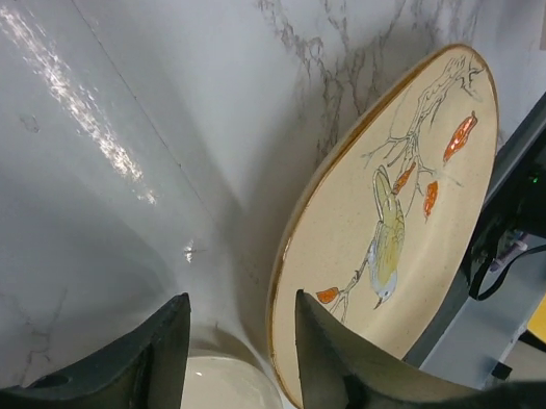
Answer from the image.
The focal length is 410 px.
Along the line the hand is pointing, how far ahead of the fingertips does the bird-and-branch drawing located at (399, 150) lie? About 92 millimeters
How should I move, left or right, to get my gripper in line with the bird-and-branch drawing located at (399, 150)? Right
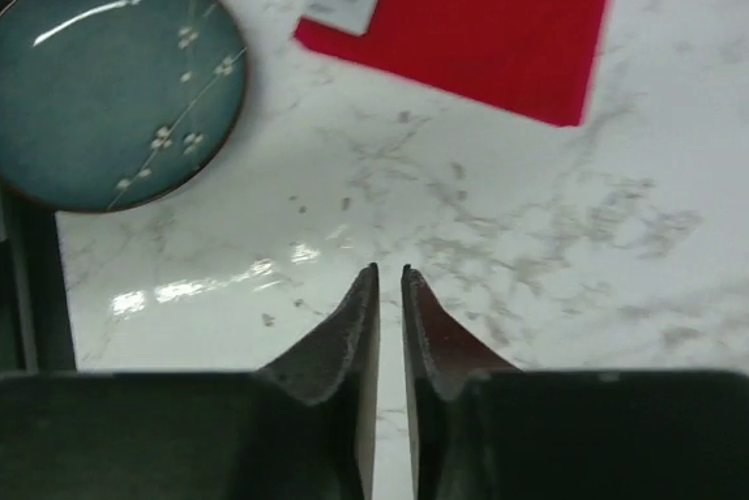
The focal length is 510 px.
Along the line the hand is pointing, how far ahead of the fingertips does the dark teal plate located at (115, 67) lie? About 276 millimeters
How should I move, left or right, to get my gripper in line with the dark teal plate located at (115, 67)? Left
